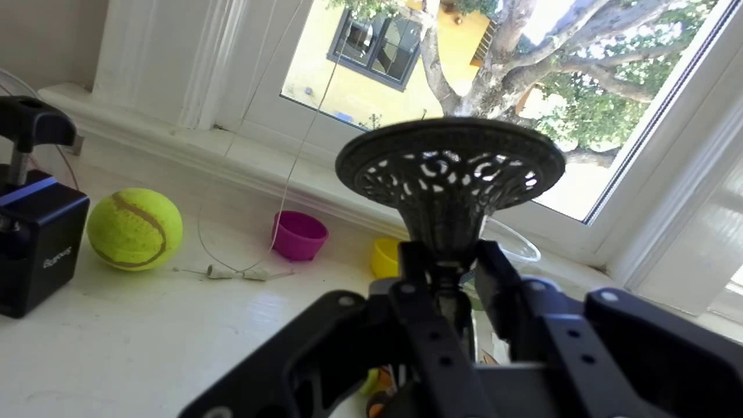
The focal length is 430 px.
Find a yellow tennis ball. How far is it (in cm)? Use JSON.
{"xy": [134, 229], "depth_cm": 30.4}
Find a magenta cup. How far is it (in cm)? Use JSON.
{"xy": [299, 235], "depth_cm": 47.5}
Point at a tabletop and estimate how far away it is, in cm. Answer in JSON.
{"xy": [156, 337], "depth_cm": 28.4}
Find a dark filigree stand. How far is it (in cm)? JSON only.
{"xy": [447, 215], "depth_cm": 14.8}
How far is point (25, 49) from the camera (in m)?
0.42
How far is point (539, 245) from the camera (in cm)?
64.3
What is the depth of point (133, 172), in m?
0.46
